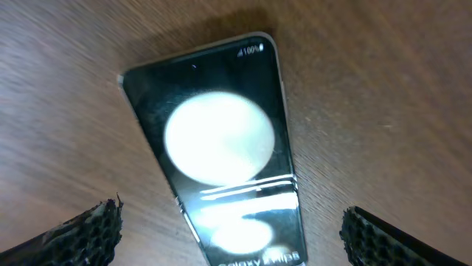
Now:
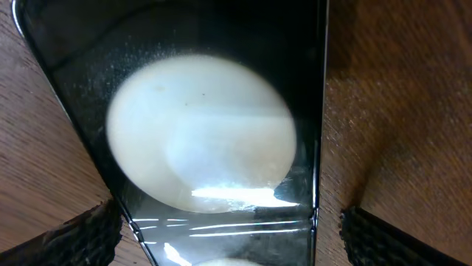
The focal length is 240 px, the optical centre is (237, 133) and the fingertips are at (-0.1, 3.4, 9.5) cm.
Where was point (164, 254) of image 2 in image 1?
[200, 221]
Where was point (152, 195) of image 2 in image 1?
[189, 175]
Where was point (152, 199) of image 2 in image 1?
[190, 179]
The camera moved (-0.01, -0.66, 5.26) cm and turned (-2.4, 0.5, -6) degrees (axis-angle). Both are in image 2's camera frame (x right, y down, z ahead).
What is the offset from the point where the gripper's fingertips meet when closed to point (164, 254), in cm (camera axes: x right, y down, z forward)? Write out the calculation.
In image 1: (200, 221)
Lens distortion: small
Corrected for the turn = (200, 221) rotated by (2.4, -0.5, 6) degrees = (190, 206)
Disparity in y = 206 - 254 = -48 px
Pixels from centre = 206 - 133 = 73 px
Depth = (focal length * move down - pixels from centre * move ahead) / disparity = (240 * (-0.66) - 73 * 5.26) / (-48) = (-158.4 - 383.98) / (-48) = -542.38 / (-48) = 11.3 cm
Right of the camera = (x - centre x) * depth / focal length = (164 - 237) * 11.3 / 240 = -3.4 cm
Down from the camera = (y - centre y) * depth / focal length = (254 - 133) * 11.3 / 240 = 5.7 cm
From the fingertips = (right, down, depth) - fingertips = (-3.4, 5.7, 11.3) - (-0.1, 3.4, 9.5) = (-3.3, 2.3, 1.8) cm
Between the fingers? no
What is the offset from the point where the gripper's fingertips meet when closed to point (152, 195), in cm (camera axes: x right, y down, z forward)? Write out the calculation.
In image 1: (189, 175)
Lens distortion: small
Corrected for the turn = (189, 175) rotated by (2.4, -0.5, 6) degrees = (184, 159)
Disparity in y = 159 - 195 = -36 px
Pixels from centre = 159 - 133 = 26 px
Depth = (focal length * move down - pixels from centre * move ahead) / disparity = (240 * (-0.66) - 26 * 5.26) / (-36) = (-158.4 - 136.76) / (-36) = -295.16 / (-36) = 8.2 cm
Right of the camera = (x - centre x) * depth / focal length = (152 - 237) * 8.2 / 240 = -2.9 cm
Down from the camera = (y - centre y) * depth / focal length = (195 - 133) * 8.2 / 240 = 2.1 cm
From the fingertips = (right, down, depth) - fingertips = (-2.9, 2.1, 8.2) - (-0.1, 3.4, 9.5) = (-2.8, -1.3, -1.3) cm
Between the fingers? maybe
